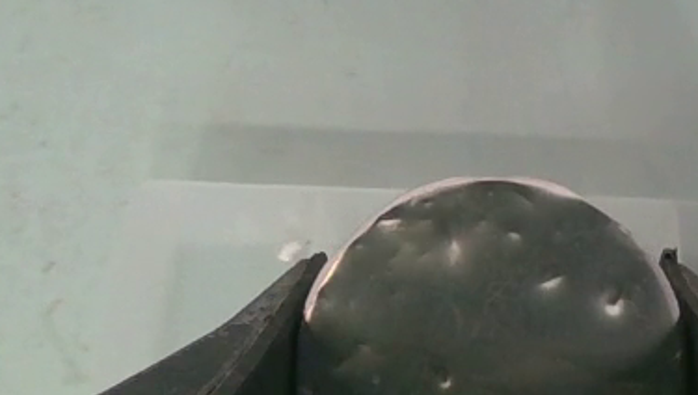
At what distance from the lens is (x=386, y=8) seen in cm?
42.6

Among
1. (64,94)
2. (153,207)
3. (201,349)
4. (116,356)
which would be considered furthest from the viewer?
(64,94)

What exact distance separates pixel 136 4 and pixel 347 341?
0.360 meters

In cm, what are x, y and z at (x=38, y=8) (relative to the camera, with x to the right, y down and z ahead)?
(-15.4, -9.6, 44.3)

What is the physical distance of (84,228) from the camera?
0.391 meters

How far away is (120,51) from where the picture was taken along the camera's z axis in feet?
1.405

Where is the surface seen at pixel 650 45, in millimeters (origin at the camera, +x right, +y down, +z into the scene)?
(159, -81, 403)

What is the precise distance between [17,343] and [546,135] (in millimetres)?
254

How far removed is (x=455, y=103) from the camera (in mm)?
400

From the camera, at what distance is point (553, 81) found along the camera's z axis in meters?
0.400

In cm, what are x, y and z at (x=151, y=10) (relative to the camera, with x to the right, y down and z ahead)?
(-9.8, -9.6, 43.7)

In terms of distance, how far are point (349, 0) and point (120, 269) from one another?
0.574 ft

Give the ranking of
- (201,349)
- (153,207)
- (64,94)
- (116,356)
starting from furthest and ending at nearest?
(64,94), (153,207), (116,356), (201,349)

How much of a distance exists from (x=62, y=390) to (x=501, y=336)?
0.961 ft

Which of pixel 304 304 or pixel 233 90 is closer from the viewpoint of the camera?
pixel 304 304

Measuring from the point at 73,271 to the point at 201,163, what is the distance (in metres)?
0.073

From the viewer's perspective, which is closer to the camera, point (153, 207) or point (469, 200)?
point (469, 200)

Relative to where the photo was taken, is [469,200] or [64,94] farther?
[64,94]

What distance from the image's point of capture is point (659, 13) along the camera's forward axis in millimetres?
410

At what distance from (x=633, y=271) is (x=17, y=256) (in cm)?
33.4

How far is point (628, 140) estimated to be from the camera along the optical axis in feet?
1.258

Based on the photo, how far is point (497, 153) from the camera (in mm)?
387

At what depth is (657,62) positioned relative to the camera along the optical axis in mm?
399
